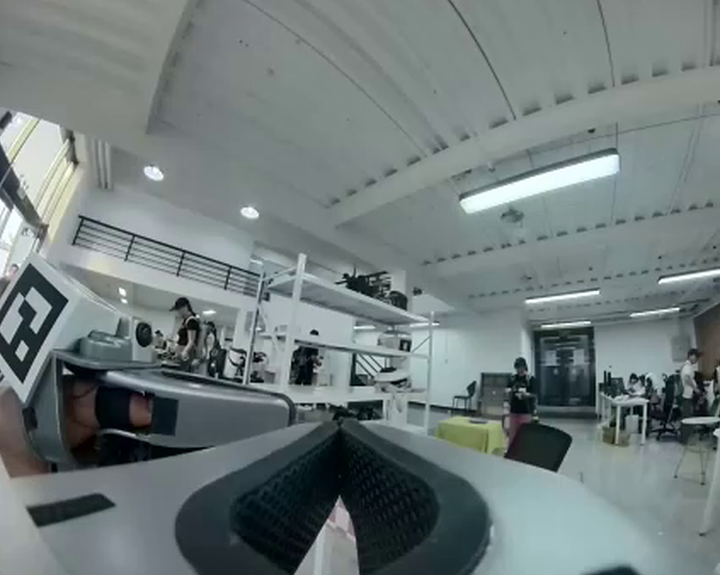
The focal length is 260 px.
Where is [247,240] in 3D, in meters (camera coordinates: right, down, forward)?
(-3.454, -1.470, 7.456)

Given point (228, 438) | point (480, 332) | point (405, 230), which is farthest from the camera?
point (480, 332)

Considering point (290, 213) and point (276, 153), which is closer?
point (276, 153)

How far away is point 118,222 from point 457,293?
8567 mm

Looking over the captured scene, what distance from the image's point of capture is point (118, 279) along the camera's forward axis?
5250 millimetres

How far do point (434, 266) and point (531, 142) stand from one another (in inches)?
102.78

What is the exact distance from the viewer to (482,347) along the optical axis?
18.498ft

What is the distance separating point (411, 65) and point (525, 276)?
157.17 inches

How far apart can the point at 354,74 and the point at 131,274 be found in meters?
7.32

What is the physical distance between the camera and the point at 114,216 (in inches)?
200.33

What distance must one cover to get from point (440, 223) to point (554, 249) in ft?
5.12

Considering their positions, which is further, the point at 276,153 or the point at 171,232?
the point at 171,232

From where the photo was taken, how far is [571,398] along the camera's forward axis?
5.02 metres

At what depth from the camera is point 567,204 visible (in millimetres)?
2266

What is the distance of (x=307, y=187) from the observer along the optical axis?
2.49 metres

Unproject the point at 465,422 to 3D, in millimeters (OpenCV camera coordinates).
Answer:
(1295, 1621, 2793)

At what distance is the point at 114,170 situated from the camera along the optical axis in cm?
457.3

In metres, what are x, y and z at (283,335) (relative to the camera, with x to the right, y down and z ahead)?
(-0.552, 0.351, 1.785)

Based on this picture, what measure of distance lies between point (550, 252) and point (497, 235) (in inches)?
29.59

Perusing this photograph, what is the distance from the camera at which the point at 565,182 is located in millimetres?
1507

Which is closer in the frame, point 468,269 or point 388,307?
point 388,307

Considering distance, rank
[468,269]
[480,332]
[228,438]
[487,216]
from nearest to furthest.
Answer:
[228,438] → [487,216] → [468,269] → [480,332]

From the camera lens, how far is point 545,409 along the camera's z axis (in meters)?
5.41
